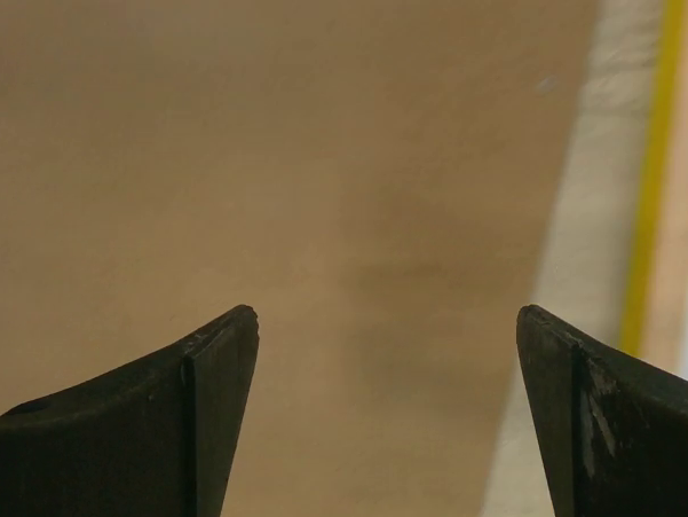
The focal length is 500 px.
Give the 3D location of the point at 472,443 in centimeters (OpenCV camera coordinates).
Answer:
(5.5, 7.9, 20.7)

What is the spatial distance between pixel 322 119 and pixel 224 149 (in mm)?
42

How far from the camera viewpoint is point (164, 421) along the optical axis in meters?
0.093

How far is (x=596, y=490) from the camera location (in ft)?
0.292

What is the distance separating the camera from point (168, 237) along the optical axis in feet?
0.708

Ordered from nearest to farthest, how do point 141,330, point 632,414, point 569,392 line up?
point 632,414, point 569,392, point 141,330

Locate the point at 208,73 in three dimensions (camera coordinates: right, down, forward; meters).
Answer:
(-0.053, -0.073, 0.203)

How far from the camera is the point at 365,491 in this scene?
21.8cm

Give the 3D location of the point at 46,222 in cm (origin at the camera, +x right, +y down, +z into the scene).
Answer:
(-12.7, -1.5, 22.5)

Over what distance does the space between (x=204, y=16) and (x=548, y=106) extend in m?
0.138

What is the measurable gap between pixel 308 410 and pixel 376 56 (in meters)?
0.148

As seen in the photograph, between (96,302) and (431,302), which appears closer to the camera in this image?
(431,302)

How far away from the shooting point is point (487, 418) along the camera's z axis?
205 mm

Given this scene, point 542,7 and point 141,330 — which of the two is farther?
point 141,330

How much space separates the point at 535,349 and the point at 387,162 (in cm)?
9.7

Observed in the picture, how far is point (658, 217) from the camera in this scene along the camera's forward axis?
0.594 feet

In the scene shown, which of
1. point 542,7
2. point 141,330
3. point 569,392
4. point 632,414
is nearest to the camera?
point 632,414

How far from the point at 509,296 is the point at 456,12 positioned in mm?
111

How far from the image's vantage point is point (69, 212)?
222mm

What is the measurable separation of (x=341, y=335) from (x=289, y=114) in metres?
0.092

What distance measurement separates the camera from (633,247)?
18.5 cm

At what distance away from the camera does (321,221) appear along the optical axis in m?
0.203
